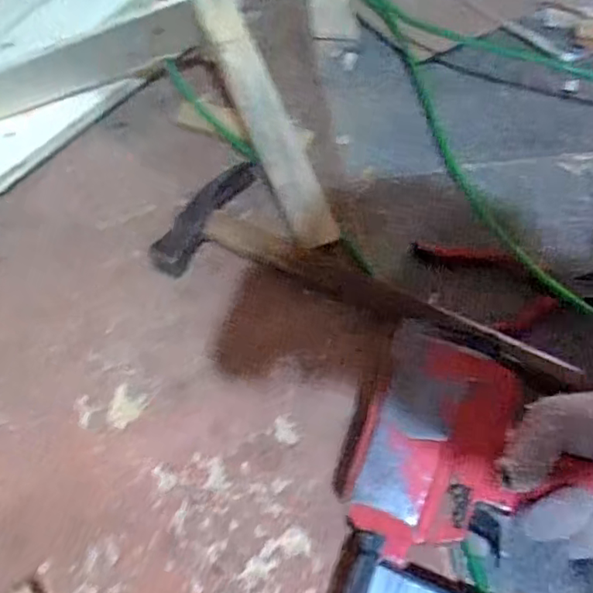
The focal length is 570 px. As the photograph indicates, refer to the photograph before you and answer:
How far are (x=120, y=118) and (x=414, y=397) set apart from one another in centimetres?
49.6

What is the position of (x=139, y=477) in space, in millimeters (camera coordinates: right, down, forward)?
(-126, 145, 458)

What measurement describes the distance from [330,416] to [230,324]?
0.411 feet

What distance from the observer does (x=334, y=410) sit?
483 mm

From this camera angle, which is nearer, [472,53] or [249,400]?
[249,400]

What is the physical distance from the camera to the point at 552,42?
2.376 feet

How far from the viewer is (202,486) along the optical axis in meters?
0.45

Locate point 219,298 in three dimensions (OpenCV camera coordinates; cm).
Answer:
(-7.2, 0.2, 53.9)

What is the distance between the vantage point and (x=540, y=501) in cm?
36.1

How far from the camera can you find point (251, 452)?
464 mm

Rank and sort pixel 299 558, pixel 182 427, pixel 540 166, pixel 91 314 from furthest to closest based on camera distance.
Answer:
pixel 540 166, pixel 91 314, pixel 182 427, pixel 299 558

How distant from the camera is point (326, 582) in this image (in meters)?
0.41

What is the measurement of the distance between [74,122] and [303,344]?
0.39m

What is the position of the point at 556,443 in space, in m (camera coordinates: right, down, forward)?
(0.165, 0.094, 0.364)

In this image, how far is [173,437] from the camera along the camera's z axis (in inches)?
18.67

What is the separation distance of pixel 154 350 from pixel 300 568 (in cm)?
22.4

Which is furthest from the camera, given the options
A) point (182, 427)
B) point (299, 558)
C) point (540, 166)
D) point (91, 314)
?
point (540, 166)

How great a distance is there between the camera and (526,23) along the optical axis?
734 millimetres

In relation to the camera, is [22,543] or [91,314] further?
[91,314]

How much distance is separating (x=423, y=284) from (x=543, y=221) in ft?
0.52

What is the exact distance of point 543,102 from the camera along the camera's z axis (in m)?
0.67

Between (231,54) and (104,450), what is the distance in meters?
0.39

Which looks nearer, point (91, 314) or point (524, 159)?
point (91, 314)
